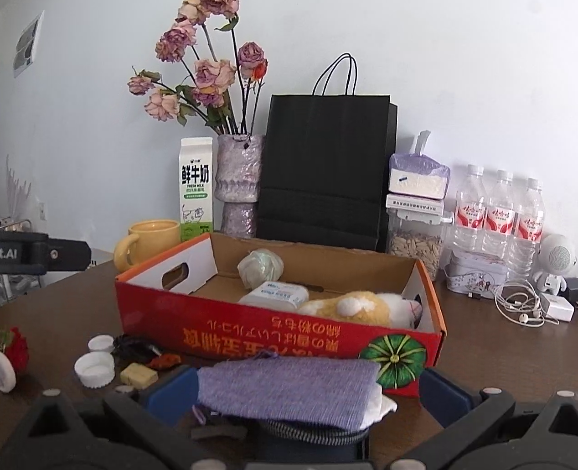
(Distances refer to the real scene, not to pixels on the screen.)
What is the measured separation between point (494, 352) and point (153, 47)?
1.160 m

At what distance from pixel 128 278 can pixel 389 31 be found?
26.87 inches

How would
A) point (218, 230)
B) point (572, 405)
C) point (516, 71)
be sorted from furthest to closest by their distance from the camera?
point (218, 230)
point (516, 71)
point (572, 405)

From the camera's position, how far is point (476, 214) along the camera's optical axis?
0.571m

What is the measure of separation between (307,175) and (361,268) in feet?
0.807

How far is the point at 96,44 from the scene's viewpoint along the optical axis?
3.391 ft

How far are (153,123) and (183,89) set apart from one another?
0.991 ft

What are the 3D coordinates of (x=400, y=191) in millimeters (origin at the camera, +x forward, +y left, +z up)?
(547, -185, 77)

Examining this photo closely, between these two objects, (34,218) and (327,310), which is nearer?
(327,310)

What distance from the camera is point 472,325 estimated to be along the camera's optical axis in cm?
40.9

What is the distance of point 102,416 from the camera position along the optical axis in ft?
0.237

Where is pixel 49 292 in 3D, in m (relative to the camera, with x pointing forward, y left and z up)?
(0.446, 0.392, -0.075)

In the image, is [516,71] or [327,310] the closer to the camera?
[327,310]

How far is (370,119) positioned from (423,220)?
0.201 meters

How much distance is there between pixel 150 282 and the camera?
0.379 m

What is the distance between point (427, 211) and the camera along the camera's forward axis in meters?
0.517

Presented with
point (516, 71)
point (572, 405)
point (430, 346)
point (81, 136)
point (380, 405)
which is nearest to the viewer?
point (572, 405)

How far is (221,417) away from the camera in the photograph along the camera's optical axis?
0.219 metres

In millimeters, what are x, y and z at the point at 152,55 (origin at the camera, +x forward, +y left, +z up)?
(910, 431, 585)

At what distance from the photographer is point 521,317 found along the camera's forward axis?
0.419 m

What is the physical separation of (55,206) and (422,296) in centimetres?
158.5

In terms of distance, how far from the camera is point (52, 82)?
121.5cm

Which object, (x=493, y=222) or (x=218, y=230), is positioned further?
(x=218, y=230)
